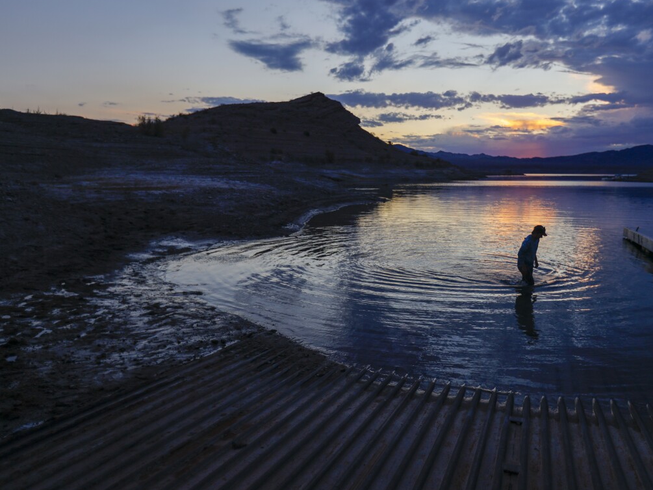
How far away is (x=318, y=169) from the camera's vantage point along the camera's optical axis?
166 ft

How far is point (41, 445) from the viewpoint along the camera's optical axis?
4.48m

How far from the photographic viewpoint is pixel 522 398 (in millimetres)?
5922

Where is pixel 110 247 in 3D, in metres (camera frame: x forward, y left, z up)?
(13.99, 6.08, -0.06)

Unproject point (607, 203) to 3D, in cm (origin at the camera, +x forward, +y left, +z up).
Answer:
(3581, -2042, 300)

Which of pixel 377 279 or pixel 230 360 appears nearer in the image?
pixel 230 360

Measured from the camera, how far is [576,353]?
7551 millimetres

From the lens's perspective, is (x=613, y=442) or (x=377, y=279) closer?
(x=613, y=442)

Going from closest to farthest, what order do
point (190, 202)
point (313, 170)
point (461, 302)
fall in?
point (461, 302) < point (190, 202) < point (313, 170)

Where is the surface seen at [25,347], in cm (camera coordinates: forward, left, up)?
(673, 407, -138)

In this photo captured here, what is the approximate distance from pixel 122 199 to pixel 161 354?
13.4 meters

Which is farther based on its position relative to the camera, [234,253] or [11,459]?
[234,253]

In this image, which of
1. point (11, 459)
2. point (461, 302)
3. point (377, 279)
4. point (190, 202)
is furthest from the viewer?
point (190, 202)

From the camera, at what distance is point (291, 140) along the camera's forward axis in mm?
62311

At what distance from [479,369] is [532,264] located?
201 inches

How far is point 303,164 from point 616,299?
41.9 meters

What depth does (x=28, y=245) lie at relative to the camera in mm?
12132

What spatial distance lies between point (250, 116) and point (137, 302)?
6160cm

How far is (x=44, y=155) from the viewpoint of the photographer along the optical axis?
23.8 metres

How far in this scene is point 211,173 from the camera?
28.1m

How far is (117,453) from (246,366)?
2291mm

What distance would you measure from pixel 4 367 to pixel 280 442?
3.81 meters

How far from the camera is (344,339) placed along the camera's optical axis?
26.1 feet
